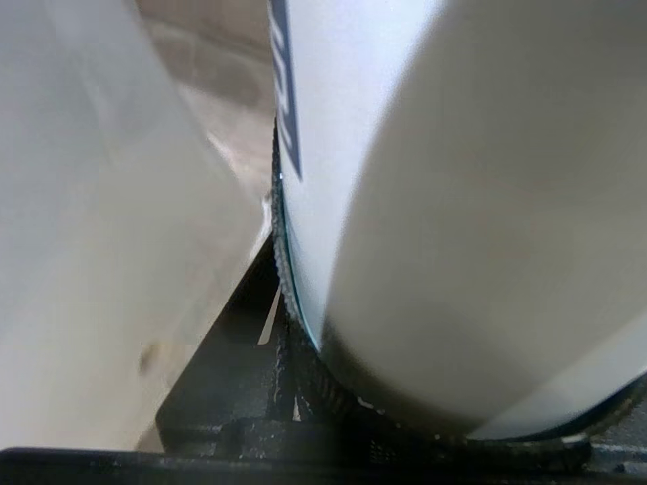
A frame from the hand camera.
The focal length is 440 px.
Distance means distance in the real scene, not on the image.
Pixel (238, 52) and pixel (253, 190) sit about 170 mm from each other.
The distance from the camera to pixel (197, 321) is 277 mm.
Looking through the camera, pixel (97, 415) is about 227 mm away.
